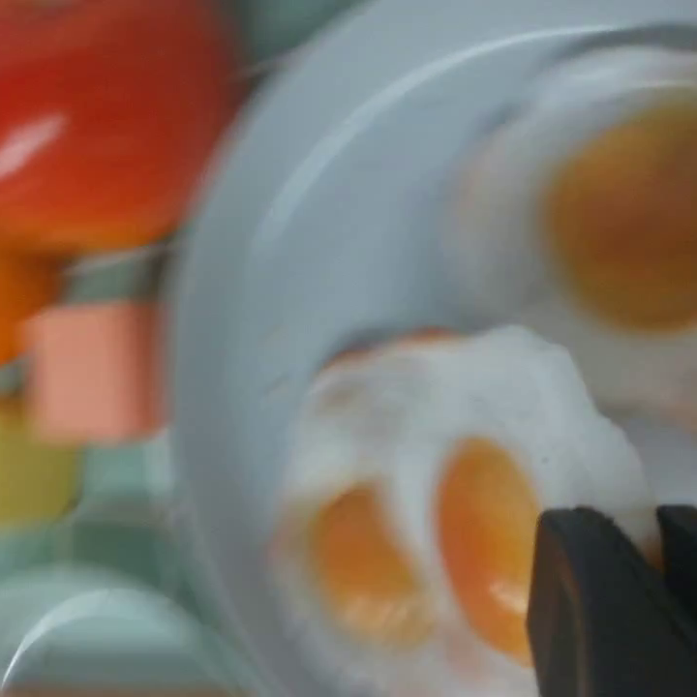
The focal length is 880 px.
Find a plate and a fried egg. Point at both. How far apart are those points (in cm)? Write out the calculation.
Plate: pixel (311, 269), depth ≈ 21.6 cm
Fried egg: pixel (664, 233), depth ≈ 16.3 cm
Difference across the image ≈ 6.3 cm
Depth difference = 21.6 − 16.3 = 5.3 cm
Straight-line distance = √(difference across the image² + depth difference²) = √(6.3² + 5.3²) = 8.2 cm
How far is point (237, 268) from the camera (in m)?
0.220
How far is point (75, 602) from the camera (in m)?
0.287
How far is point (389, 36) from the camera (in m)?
0.185
